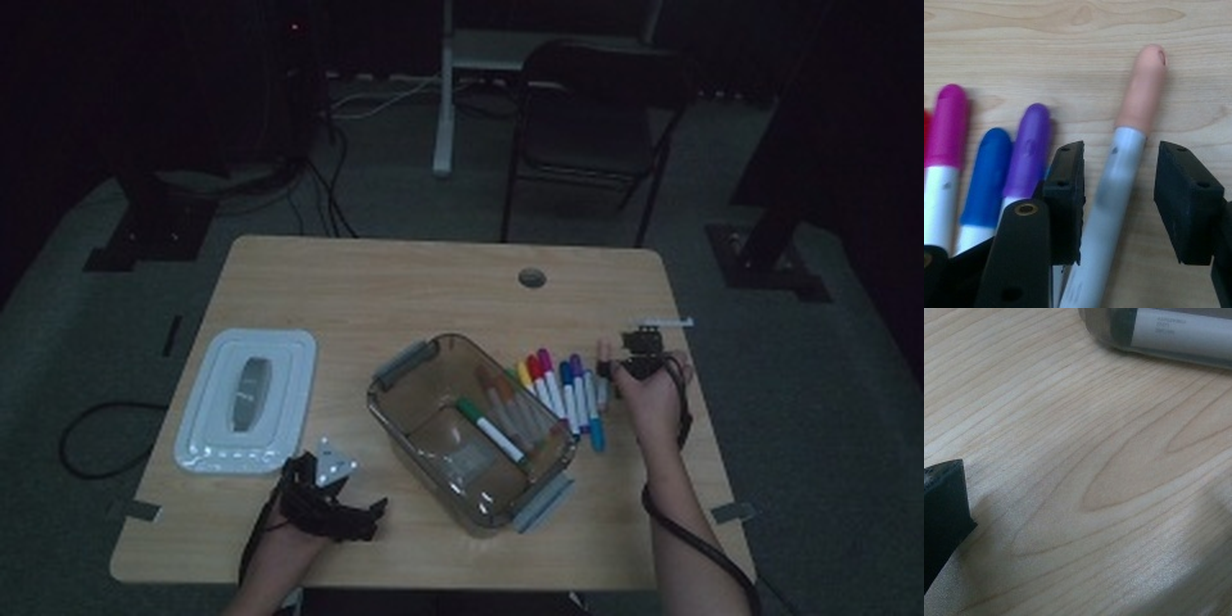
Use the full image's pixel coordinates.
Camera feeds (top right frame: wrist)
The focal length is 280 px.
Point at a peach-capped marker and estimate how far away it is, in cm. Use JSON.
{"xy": [1143, 82], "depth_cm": 13.2}
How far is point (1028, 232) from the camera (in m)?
0.06
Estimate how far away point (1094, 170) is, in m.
0.13
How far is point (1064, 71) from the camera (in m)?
0.15
